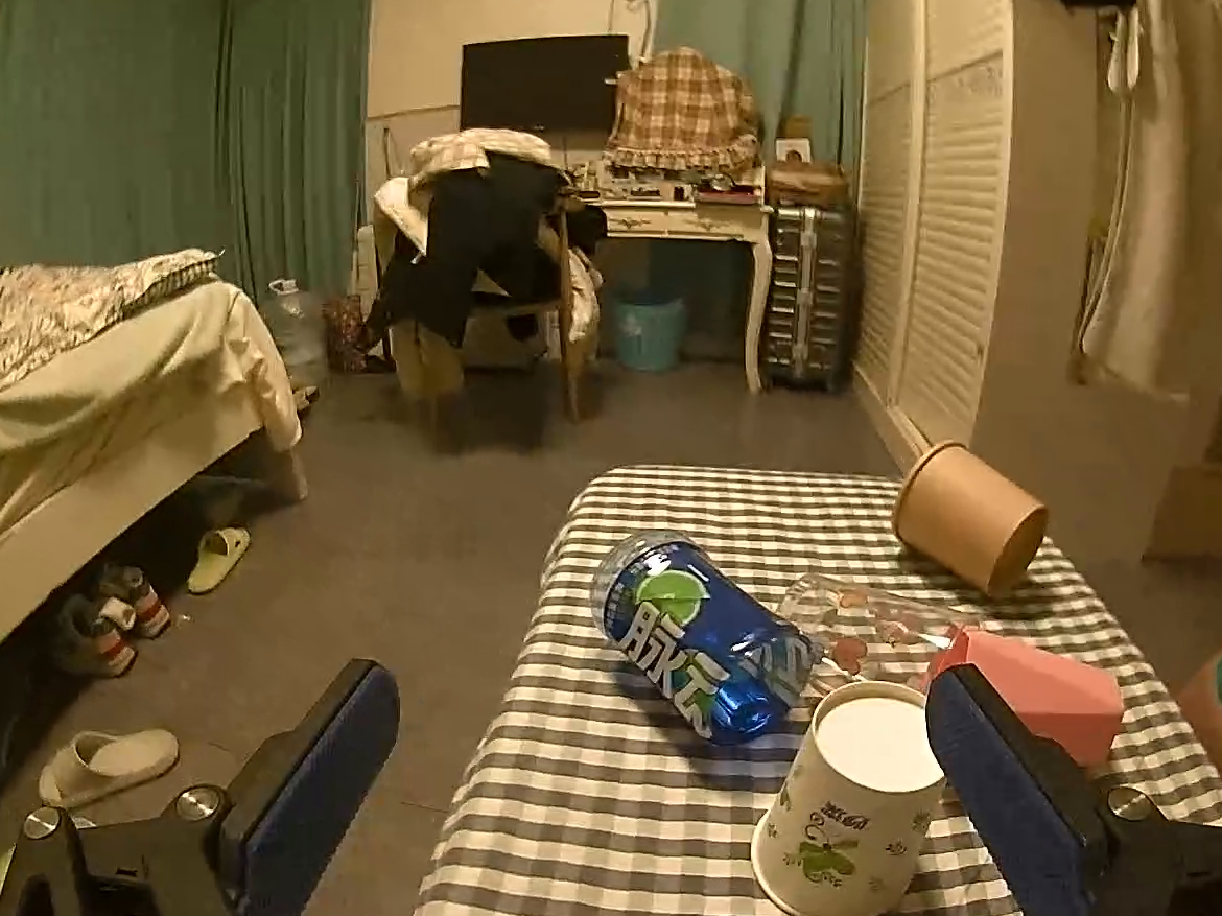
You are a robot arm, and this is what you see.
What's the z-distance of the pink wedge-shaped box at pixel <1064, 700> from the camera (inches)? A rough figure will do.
10in
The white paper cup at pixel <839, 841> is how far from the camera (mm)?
191mm
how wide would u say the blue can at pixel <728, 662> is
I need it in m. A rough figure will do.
0.06m
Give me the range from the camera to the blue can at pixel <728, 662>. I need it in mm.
266mm
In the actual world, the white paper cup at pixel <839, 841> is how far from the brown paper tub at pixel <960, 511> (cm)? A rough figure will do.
27cm
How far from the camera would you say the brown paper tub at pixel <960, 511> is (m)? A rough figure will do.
0.40m
